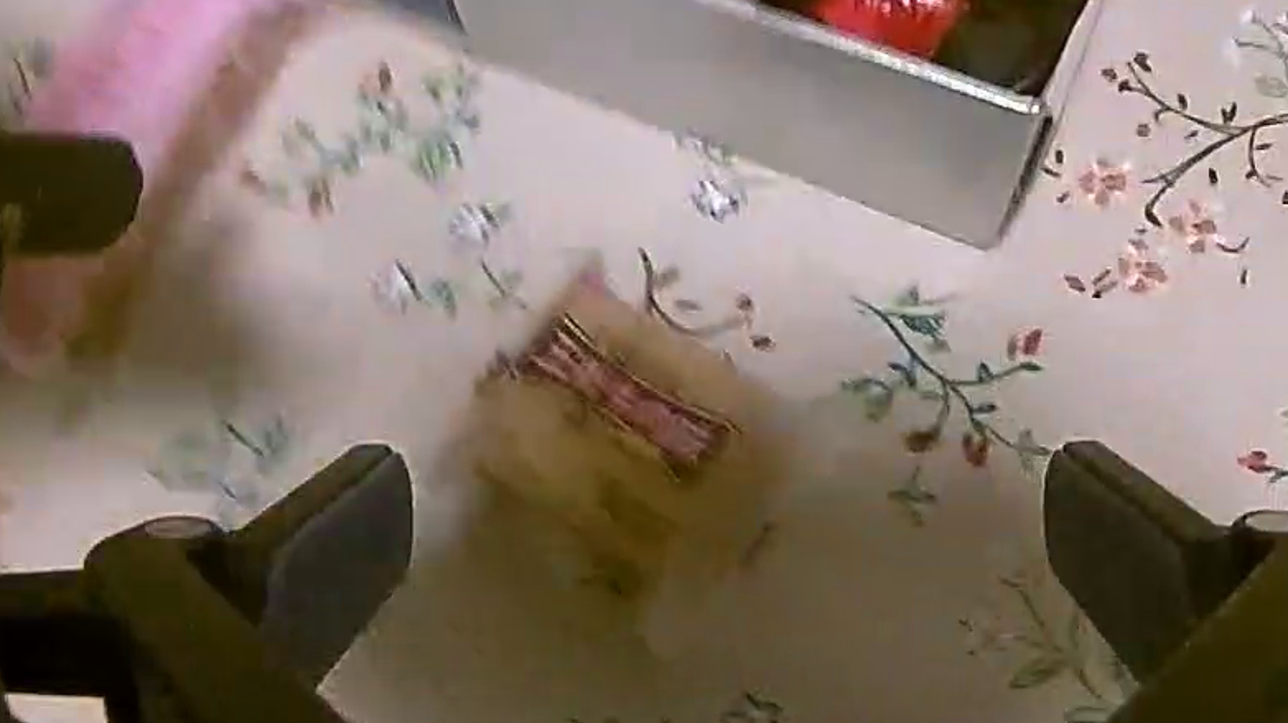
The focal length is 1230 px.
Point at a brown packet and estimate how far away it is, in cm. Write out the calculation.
Position in the image: (613, 425)
Edge pixels: (558, 533), (727, 357)
Apparent size = sqrt((727 - 558)^2 + (533 - 357)^2) = 244 px
Actual size: about 3.8 cm
Depth = focal length * actual size / apparent size = 1230 * 3.8 / 244 = 19.2 cm
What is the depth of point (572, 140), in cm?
23.4
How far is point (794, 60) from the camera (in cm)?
19.9
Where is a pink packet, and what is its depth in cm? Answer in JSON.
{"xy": [173, 61], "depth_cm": 21.8}
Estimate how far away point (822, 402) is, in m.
0.21
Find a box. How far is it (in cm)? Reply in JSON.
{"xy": [942, 150], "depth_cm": 20.1}
